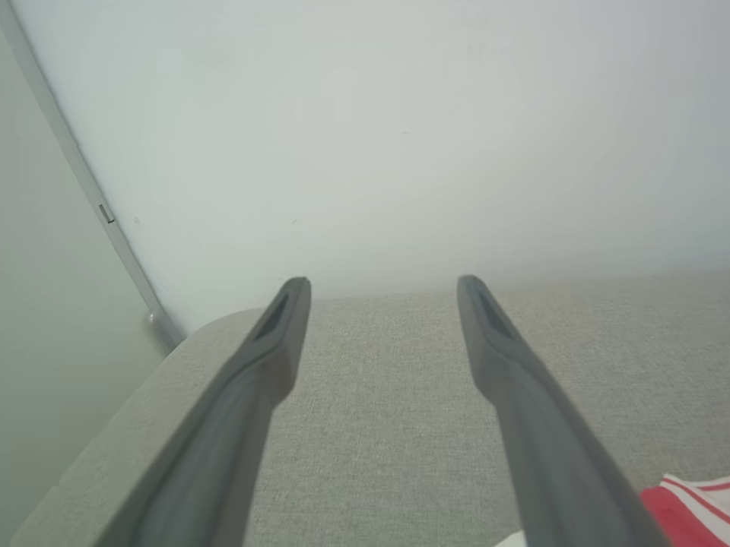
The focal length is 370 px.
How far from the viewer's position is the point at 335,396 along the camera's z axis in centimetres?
31.8

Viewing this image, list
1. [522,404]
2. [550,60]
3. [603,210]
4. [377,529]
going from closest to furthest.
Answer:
[522,404]
[377,529]
[550,60]
[603,210]

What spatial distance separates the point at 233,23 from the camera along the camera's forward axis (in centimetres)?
50.4

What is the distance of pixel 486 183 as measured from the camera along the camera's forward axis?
0.544m

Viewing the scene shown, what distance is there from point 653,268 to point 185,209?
788mm

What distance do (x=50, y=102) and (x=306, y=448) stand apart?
0.668 meters

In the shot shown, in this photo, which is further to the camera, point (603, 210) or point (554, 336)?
point (603, 210)

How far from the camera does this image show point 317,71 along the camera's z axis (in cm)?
51.4

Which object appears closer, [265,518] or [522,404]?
[522,404]

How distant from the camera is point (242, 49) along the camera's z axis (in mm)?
518

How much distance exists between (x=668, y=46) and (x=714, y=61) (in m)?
0.065

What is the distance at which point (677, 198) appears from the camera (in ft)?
1.631

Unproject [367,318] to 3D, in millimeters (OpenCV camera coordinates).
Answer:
(4, 51, 423)

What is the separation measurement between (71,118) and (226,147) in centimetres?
26.2

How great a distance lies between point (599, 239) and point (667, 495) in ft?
1.484

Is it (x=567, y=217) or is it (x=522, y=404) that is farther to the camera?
(x=567, y=217)

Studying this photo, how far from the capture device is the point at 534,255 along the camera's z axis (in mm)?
586

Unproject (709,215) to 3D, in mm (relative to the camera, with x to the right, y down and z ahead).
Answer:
(515, -86, 498)

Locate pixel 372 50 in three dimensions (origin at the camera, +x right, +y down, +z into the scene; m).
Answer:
(0.011, -0.299, 0.488)

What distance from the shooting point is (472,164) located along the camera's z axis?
21.02 inches

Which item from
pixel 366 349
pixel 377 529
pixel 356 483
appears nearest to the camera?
pixel 377 529

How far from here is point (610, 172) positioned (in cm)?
49.9

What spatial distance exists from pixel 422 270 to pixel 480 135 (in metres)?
0.238
